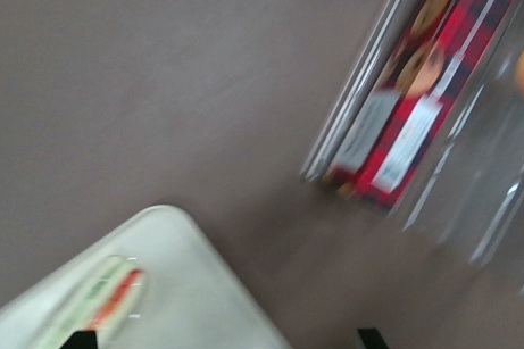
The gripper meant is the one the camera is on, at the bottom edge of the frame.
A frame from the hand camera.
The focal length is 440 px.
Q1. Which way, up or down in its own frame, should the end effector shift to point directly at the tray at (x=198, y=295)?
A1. Down.

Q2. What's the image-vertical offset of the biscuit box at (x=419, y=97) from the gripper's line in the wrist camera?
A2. Up by 95 millimetres.

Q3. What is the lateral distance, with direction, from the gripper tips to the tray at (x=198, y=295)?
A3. Left by 54 millimetres.

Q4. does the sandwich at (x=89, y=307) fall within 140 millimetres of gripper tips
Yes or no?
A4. No.

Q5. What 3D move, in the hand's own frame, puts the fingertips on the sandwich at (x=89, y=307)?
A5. Left by 164 millimetres; down by 111 millimetres; forward by 277 millimetres.

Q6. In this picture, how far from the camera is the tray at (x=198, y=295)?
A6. 456 millimetres.

